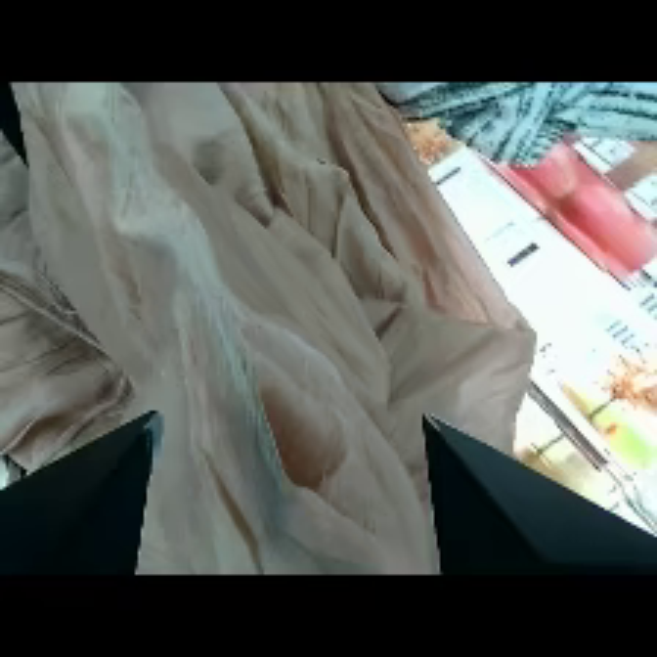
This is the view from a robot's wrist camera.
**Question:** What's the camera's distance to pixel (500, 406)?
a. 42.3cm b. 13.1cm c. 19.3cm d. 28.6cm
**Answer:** a

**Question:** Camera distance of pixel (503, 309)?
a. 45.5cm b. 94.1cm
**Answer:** a

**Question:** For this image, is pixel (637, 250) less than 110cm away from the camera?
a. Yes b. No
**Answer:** a

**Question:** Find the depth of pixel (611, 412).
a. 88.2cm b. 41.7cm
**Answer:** b

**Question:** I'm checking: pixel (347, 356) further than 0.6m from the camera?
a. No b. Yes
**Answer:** a

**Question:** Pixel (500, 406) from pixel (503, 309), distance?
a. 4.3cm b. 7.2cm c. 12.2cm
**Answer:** b

